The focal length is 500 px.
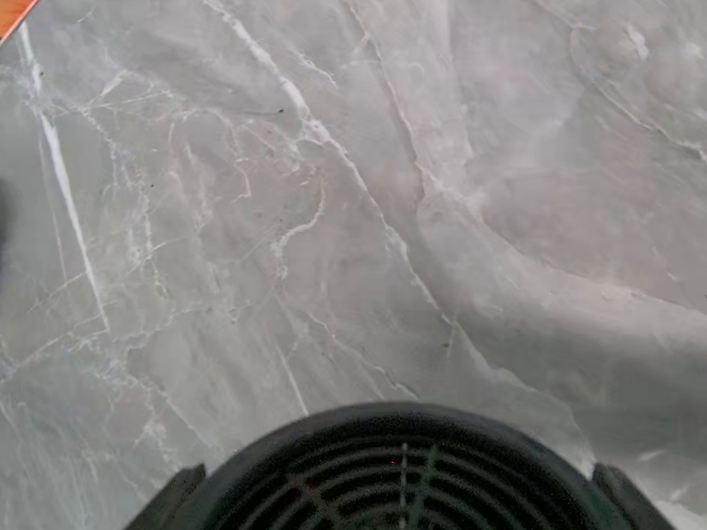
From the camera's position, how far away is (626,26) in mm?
277

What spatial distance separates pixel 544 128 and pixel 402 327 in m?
0.129

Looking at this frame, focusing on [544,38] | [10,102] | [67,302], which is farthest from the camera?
[10,102]

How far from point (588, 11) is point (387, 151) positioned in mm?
157

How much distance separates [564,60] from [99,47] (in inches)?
10.98

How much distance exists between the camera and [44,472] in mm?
231

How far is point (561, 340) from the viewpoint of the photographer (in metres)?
0.221

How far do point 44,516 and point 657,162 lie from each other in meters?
0.315

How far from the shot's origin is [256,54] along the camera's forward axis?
29.8 cm

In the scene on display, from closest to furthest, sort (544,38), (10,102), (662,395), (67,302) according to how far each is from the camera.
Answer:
1. (662,395)
2. (67,302)
3. (544,38)
4. (10,102)

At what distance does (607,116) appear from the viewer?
10.11 inches

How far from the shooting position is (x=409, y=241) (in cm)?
24.6

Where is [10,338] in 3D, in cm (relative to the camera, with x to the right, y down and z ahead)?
(-15.4, 2.9, 25.3)

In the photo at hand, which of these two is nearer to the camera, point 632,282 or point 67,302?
point 632,282

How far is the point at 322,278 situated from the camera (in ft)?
0.803

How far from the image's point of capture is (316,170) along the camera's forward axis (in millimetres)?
265

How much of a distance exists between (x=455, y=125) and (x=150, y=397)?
0.191m

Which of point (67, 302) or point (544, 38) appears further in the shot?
point (544, 38)

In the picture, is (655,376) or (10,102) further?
(10,102)

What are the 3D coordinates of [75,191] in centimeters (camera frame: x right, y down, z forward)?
(-14.2, -3.7, 27.7)

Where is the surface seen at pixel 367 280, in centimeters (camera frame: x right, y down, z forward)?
(0.8, 0.6, 24.2)

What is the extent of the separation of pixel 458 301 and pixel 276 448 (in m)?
0.161

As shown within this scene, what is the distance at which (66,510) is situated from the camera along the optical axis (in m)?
0.225
